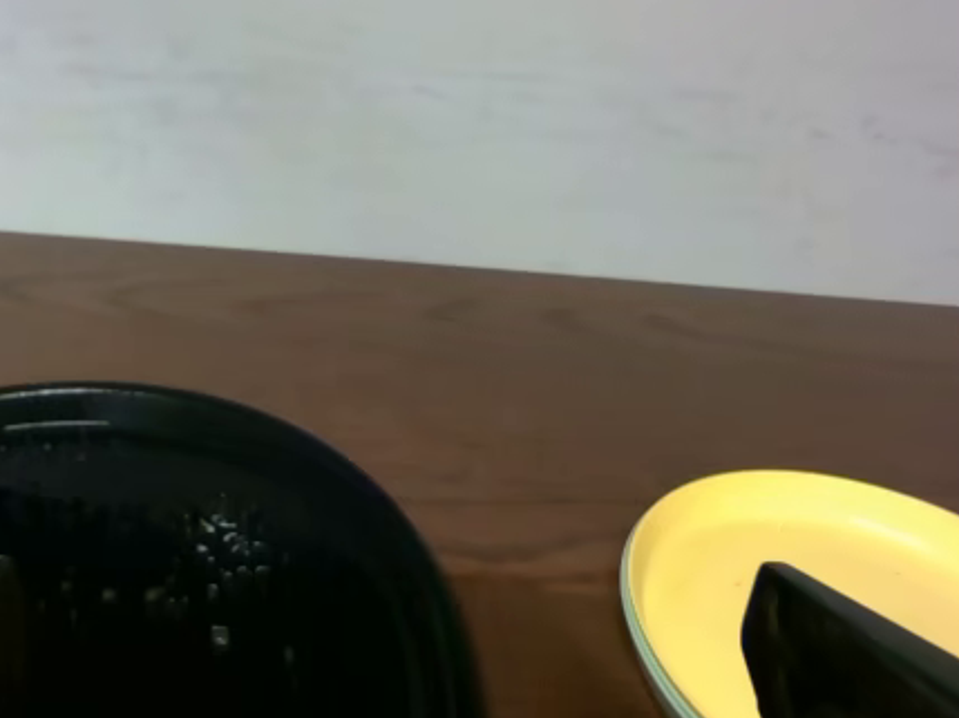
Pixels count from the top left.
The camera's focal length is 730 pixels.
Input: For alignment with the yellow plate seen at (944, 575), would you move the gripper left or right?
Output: Right, judging by the image.
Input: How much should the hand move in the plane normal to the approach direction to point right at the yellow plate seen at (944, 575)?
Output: It's 25.1 centimetres to the right and 14.9 centimetres down in the gripper's frame.
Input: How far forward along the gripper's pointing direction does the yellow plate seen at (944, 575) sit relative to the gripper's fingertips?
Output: Roughly 18.1 centimetres ahead of the tips.
